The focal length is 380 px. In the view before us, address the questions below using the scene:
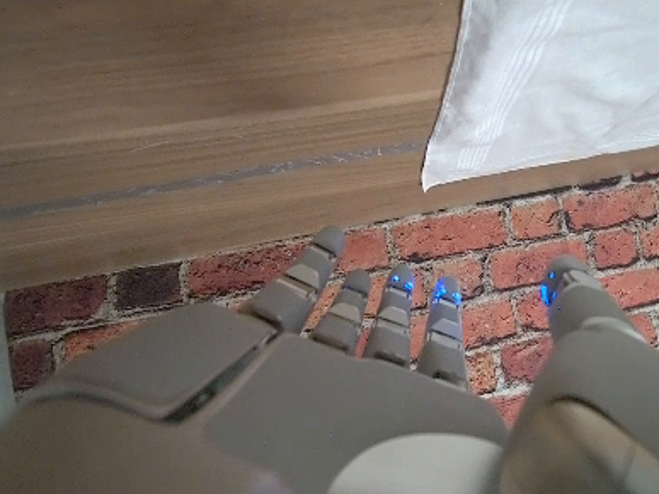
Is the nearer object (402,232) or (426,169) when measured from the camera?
(426,169)

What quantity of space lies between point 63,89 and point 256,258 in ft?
1.27

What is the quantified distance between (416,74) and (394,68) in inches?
0.67

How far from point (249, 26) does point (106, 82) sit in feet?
0.26

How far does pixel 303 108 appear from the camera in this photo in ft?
0.86

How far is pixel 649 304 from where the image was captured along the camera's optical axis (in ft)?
1.75

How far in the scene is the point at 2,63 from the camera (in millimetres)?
208

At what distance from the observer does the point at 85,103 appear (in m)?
0.24

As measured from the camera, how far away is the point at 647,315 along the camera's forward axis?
532 millimetres

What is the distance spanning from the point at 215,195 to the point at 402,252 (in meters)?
0.30

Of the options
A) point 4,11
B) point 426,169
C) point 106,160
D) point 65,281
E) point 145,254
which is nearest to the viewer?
point 4,11

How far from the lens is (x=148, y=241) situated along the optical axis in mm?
501

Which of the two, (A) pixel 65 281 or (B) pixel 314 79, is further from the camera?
(A) pixel 65 281

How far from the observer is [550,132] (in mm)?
340

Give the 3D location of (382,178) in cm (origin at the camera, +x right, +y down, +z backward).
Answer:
(5.9, -6.8, -40.5)

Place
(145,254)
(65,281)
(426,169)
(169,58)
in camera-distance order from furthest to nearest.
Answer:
(65,281) > (145,254) > (426,169) > (169,58)

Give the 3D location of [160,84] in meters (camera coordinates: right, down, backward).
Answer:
(-0.082, -0.077, -0.228)

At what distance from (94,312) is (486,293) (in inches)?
22.07

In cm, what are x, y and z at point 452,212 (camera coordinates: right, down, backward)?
(20.0, -5.3, -58.8)

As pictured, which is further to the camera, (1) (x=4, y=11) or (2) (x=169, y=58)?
(2) (x=169, y=58)

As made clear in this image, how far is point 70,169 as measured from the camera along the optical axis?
1.009 ft

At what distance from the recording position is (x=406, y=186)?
44.3cm

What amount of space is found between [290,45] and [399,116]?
0.11 metres
